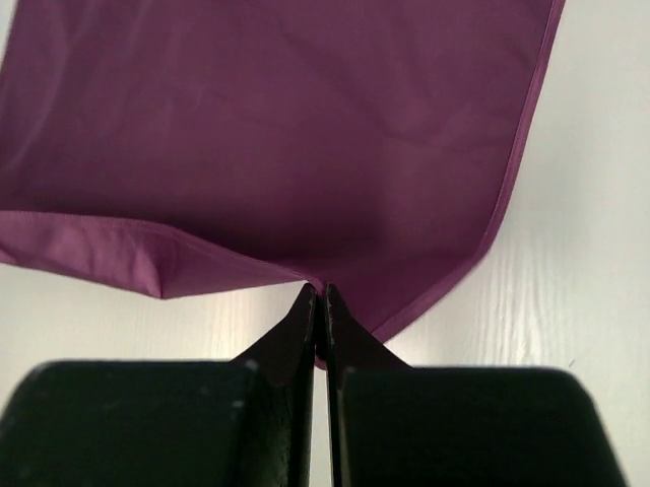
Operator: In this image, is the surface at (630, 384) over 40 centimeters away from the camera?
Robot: no
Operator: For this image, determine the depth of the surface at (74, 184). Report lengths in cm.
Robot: 33.1 centimeters
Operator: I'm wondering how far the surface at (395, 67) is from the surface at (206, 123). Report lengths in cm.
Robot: 14.8 centimeters
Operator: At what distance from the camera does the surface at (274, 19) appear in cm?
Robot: 28.7 centimeters
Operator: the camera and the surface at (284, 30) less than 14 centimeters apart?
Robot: no
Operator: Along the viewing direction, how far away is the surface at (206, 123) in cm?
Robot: 30.8 centimeters
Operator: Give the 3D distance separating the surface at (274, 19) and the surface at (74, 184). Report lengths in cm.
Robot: 21.2 centimeters
